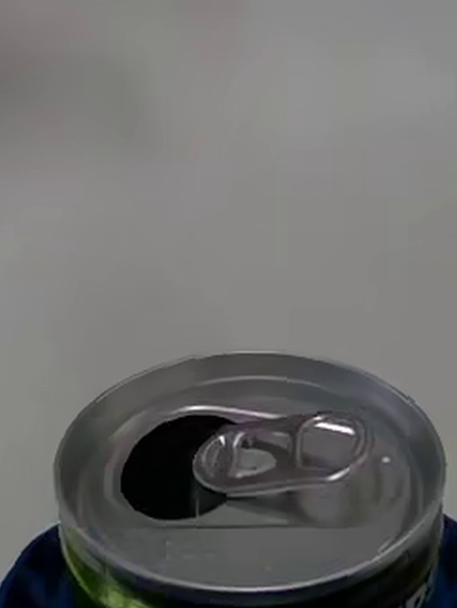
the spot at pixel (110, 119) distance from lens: 0.423m
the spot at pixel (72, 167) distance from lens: 0.383m
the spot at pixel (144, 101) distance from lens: 0.442m
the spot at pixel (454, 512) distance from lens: 0.209m
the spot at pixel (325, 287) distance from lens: 0.292m
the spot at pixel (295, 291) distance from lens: 0.291m
